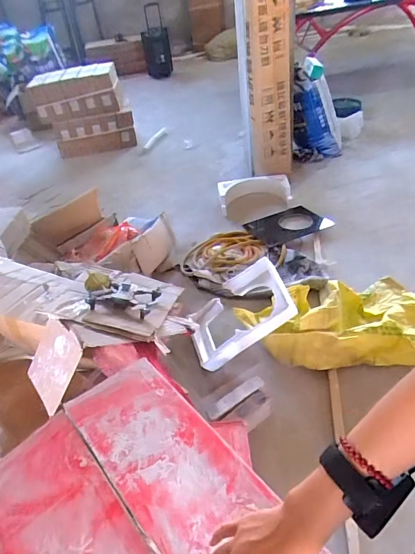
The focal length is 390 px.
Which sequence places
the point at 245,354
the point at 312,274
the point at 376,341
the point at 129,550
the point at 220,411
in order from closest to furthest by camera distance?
the point at 129,550, the point at 220,411, the point at 376,341, the point at 245,354, the point at 312,274

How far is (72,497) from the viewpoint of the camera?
523mm

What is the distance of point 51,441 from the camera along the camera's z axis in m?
0.585

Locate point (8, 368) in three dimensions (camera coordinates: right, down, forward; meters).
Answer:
(-0.705, 0.322, 1.389)

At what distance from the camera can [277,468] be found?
1.476 metres

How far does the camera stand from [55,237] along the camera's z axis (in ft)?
7.071

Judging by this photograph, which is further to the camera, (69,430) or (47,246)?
(47,246)

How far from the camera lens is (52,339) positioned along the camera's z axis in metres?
1.151

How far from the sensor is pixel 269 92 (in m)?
2.343

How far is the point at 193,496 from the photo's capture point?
518 millimetres

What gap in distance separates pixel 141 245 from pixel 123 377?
1266 mm

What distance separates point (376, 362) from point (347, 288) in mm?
345

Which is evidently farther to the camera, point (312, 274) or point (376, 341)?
point (312, 274)

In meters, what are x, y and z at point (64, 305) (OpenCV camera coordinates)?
(-0.447, 0.089, 1.230)

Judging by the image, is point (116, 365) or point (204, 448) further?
point (116, 365)

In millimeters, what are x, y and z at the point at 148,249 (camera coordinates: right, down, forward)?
(-294, -137, 1961)

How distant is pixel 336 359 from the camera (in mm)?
1544

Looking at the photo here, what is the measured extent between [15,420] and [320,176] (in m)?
2.352

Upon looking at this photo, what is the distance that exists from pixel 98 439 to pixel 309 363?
113.5cm

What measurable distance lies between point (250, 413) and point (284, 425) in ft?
0.749

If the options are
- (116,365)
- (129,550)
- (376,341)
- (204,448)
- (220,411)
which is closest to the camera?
(129,550)

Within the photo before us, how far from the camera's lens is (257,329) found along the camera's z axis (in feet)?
5.043

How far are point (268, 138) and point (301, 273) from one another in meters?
1.042
